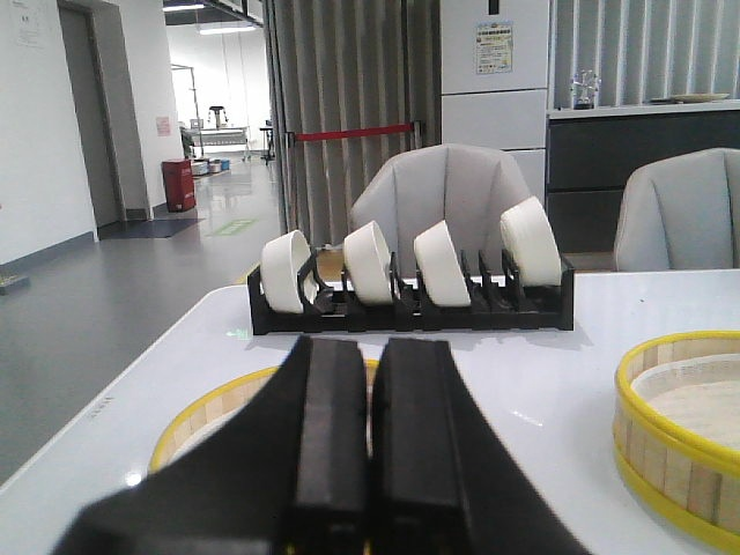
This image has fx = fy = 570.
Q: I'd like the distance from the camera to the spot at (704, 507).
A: The spot at (704, 507) sits about 35.2 cm away.
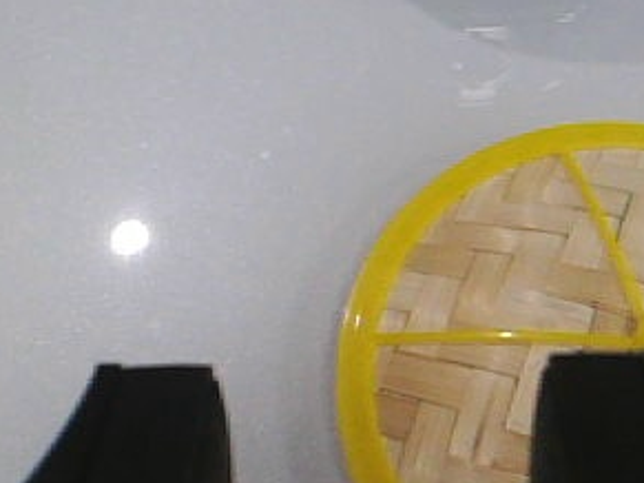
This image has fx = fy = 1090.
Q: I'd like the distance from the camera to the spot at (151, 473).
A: The spot at (151, 473) sits about 9.3 cm away.
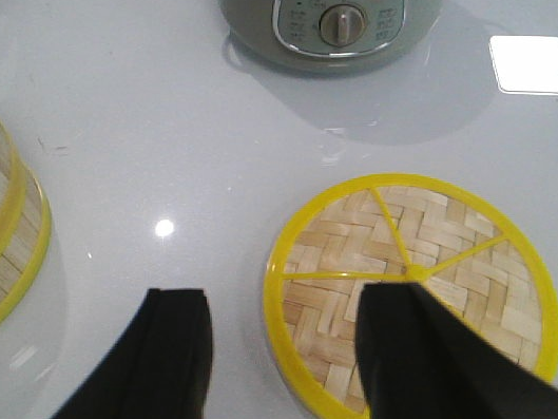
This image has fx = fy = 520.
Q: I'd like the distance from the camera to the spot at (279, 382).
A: The spot at (279, 382) sits about 38.8 cm away.
